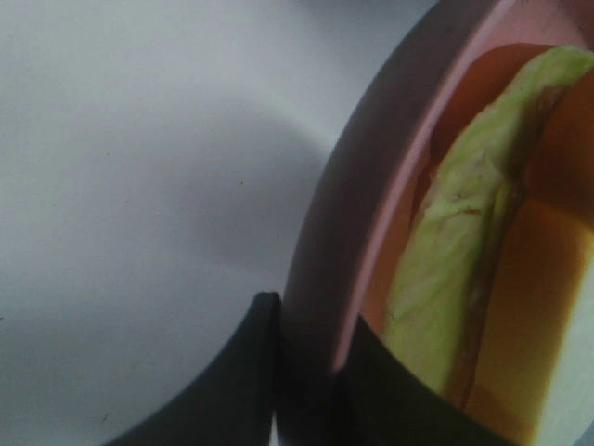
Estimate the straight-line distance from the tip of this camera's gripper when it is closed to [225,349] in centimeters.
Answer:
3.5

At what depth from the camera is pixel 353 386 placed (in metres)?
0.07

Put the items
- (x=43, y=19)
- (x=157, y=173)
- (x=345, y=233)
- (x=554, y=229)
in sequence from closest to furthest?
(x=345, y=233) < (x=554, y=229) < (x=43, y=19) < (x=157, y=173)

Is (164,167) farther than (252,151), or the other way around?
(252,151)

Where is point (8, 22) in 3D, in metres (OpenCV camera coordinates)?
(-0.115, -0.073, 0.186)

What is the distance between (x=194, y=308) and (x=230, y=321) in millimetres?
30

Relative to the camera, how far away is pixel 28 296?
210 mm

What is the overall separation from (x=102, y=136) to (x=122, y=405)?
144 mm

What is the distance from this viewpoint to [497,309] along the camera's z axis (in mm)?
118

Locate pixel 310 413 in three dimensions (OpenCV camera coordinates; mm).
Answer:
(3, 38, 86)

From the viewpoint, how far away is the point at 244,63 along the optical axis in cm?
26.6

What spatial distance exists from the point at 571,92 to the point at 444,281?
55 millimetres

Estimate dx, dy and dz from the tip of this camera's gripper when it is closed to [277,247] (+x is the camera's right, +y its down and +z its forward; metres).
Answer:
(-0.013, -0.003, 0.189)

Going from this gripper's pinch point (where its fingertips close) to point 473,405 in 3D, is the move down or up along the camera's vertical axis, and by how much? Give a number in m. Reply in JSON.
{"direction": "down", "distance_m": 0.023}

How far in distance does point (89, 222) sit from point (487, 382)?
18.3 centimetres

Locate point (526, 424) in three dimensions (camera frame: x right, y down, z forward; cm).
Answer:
(5.8, 5.5, 11.7)

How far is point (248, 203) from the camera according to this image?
28.6cm

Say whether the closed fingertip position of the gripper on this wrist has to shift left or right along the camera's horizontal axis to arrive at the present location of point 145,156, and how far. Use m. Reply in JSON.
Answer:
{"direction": "left", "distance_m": 0.077}

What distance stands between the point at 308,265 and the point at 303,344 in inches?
0.58

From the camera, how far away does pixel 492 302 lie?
119 millimetres

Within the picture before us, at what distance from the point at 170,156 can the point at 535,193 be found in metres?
0.18

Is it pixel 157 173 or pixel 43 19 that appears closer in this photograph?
pixel 43 19

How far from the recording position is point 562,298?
108mm

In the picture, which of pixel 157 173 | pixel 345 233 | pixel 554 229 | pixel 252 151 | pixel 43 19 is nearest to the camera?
pixel 345 233

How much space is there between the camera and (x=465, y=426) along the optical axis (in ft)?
0.21

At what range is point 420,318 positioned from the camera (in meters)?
0.12
